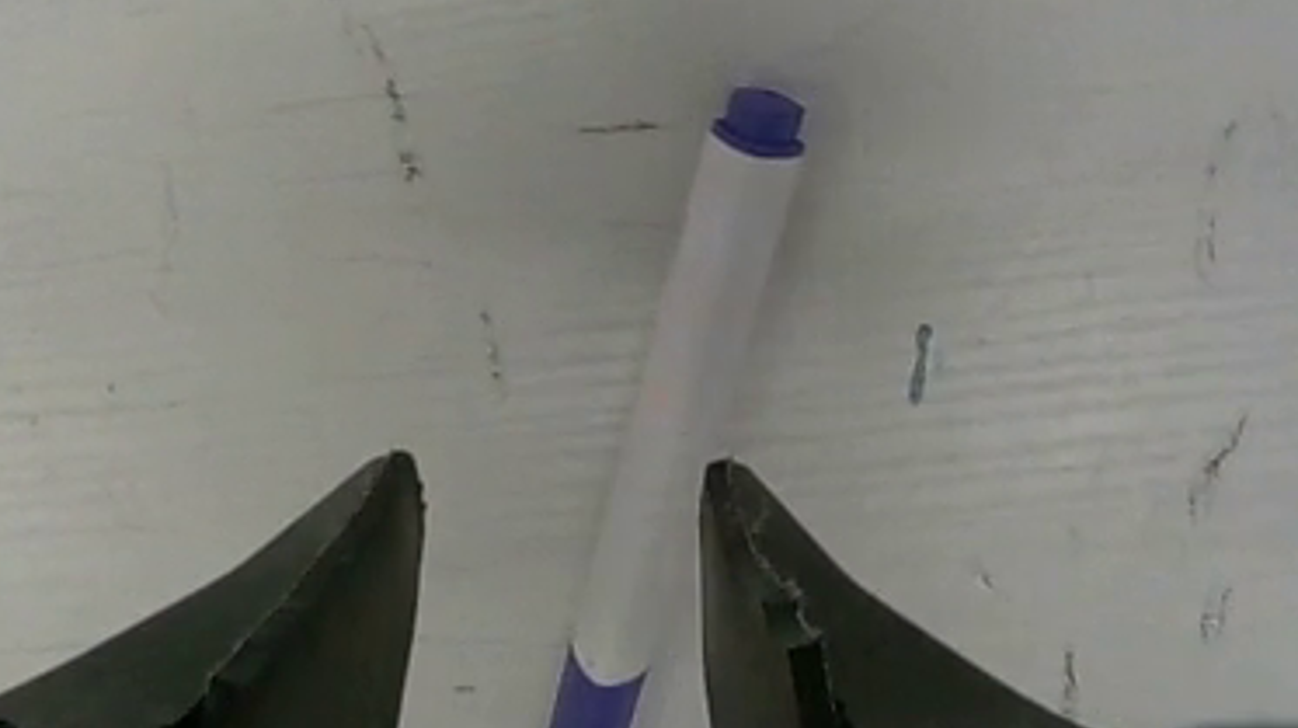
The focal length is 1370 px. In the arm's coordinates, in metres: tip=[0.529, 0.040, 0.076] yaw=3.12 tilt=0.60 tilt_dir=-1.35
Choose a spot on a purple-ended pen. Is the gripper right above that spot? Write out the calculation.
Purple-ended pen: at (680, 402)
Spot straight below the gripper: (632, 344)
Offset right in the picture ≈ 0.007 m
Offset up in the picture ≈ -0.009 m
Picture right, in the arm's axes = (cos(yaw), sin(yaw)) = (cos(3.12), sin(3.12)) = (-1.000, 0.022)
Picture up, in the arm's axes = (-sin(yaw), cos(yaw)) = (-0.022, -1.000)
Move = offset right × picture right + offset up × picture up = 0.007 × (-1.000, 0.022) + (-0.009) × (-0.022, -1.000) = (-0.007, 0.009) m
Goal = tip + move = (0.529, 0.040) + (-0.007, 0.009) = (0.522, 0.049) m
Distance to move = √((-0.007)² + 0.009²) = 0.011 m
Lined up (within 0.02 m)? 0.011 < 0.02, so yes
